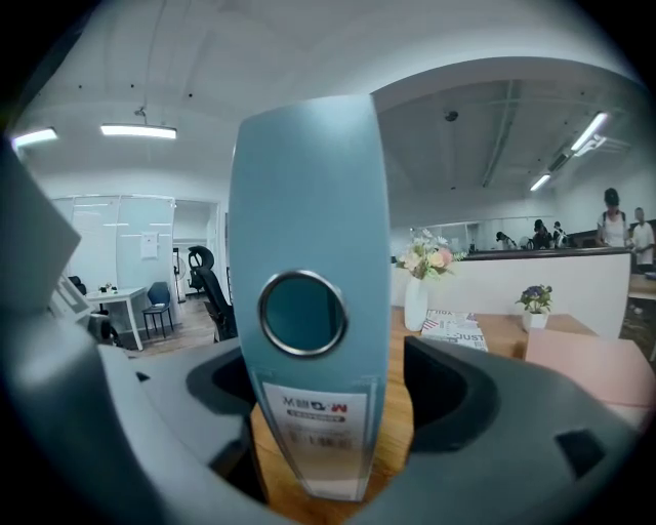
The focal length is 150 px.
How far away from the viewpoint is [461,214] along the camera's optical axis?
14.005 feet

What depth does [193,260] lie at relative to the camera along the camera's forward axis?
821 millimetres

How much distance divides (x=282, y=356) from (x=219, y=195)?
148.58 inches

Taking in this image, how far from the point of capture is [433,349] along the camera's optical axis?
0.075 metres

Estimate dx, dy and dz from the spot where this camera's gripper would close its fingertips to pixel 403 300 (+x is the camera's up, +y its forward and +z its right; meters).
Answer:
(-0.143, 0.591, 0.340)

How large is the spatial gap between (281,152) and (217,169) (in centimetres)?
391.5

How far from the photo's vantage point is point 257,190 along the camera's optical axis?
2.48 inches

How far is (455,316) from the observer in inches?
17.12

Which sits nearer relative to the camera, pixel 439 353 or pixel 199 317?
pixel 439 353

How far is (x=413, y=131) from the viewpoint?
2.426 metres

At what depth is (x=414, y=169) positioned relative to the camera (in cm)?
381.5

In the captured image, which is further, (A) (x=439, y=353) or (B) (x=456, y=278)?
(B) (x=456, y=278)

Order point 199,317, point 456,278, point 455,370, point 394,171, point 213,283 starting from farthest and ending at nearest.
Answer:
point 394,171 > point 199,317 > point 213,283 > point 456,278 > point 455,370

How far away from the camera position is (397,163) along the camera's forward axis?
12.033 feet

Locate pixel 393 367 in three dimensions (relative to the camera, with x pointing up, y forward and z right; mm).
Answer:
(-243, 297, 133)

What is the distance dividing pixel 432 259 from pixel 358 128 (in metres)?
0.392

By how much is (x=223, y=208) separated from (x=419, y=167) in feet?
16.695

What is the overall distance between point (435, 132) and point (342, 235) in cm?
407.5

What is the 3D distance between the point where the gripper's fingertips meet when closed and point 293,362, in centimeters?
4.9

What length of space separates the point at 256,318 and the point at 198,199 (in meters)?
3.697

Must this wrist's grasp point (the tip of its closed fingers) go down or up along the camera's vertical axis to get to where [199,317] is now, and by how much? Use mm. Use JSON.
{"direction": "down", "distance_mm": 1080}

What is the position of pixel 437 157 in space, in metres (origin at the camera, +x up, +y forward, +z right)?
(2.657, 3.087, 2.638)

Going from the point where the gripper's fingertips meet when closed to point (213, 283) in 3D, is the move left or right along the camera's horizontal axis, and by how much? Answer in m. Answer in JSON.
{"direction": "left", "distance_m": 0.706}

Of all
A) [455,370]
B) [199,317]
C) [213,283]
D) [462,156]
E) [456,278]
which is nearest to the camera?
[455,370]

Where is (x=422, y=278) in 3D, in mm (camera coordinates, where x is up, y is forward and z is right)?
(-55, 440, 275)

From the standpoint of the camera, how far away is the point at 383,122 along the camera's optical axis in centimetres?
229.8

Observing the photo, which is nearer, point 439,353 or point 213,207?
point 439,353
